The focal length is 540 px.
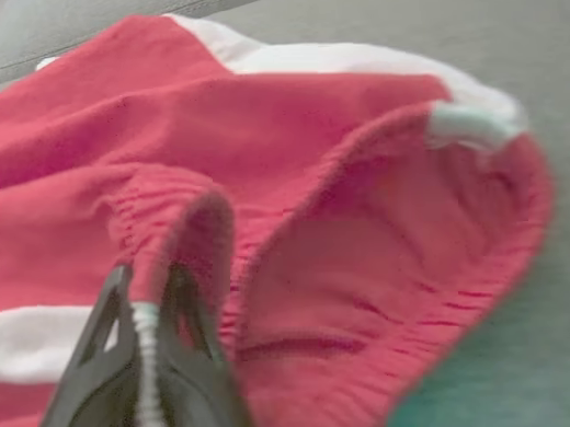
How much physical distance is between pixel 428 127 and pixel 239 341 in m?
0.077

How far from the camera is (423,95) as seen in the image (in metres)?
0.174

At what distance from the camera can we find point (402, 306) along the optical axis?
0.146 meters

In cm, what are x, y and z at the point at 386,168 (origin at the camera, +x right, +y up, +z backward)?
(2.7, 1.2, -16.5)

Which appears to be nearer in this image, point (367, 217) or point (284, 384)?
point (284, 384)

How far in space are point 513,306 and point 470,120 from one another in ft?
0.161

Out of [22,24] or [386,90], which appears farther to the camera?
[22,24]

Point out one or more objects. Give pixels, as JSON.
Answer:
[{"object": "gathered waistband", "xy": [186, 207]}]

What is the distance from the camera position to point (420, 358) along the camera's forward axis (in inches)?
5.24

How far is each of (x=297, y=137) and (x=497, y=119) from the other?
52 mm

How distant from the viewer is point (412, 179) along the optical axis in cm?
16.4

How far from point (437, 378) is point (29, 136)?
14.2 cm

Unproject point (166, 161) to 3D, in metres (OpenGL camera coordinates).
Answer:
(-0.036, 0.016, -0.165)

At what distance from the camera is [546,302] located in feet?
0.476

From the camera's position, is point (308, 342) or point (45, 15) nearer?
point (308, 342)

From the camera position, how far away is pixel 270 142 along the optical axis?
172 millimetres

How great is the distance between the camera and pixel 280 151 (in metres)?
0.172

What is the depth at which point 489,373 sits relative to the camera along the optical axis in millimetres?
134
